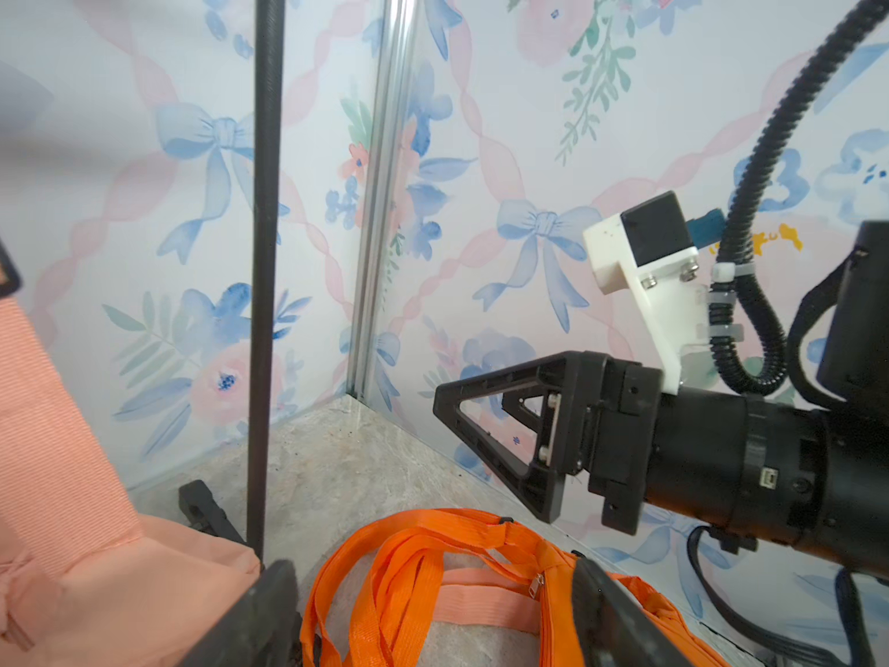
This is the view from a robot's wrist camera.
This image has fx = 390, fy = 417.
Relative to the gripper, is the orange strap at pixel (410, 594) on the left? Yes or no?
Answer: yes
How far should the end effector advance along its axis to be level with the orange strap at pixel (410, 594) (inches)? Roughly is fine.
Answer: It's 7in.
